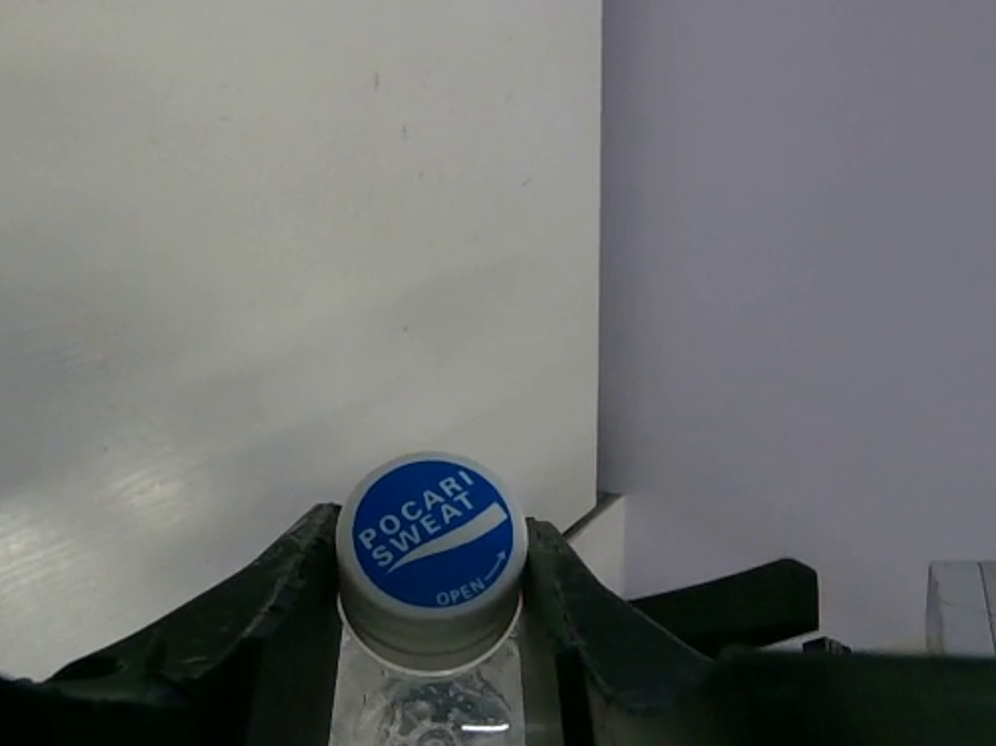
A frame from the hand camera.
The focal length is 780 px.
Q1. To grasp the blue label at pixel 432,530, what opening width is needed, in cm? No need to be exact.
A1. 3cm

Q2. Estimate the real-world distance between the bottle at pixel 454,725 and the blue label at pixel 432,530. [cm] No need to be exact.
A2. Roughly 6cm.

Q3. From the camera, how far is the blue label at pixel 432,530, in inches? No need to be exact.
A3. I'd say 5in.

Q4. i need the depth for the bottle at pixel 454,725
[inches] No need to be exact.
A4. Looks like 7in.

